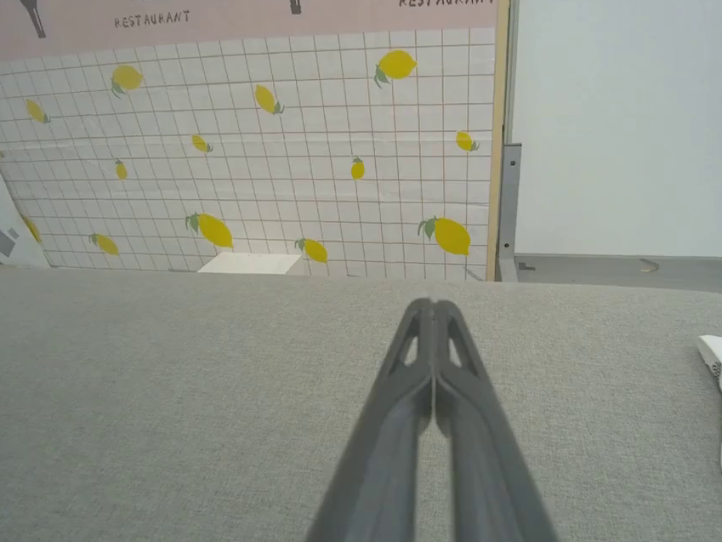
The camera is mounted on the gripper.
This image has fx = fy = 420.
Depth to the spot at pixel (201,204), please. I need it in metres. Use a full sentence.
Relative to the camera, the spot at pixel (201,204) sits at a depth of 1.087 m.
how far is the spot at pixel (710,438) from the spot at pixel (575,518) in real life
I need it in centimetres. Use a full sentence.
The real-world distance between the spot at pixel (575,518) and the spot at pixel (710,438) is approximately 11.3 cm.
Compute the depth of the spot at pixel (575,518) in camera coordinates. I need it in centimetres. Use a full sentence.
Measured from the camera, the spot at pixel (575,518) is 19.9 cm away.
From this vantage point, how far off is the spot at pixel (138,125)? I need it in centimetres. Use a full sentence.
From the viewpoint of this photo, the spot at pixel (138,125) is 102.5 cm away.
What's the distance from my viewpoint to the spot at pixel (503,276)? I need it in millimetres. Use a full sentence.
From where the picture was taken, the spot at pixel (503,276) is about 999 mm away.
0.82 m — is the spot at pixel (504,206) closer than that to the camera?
no
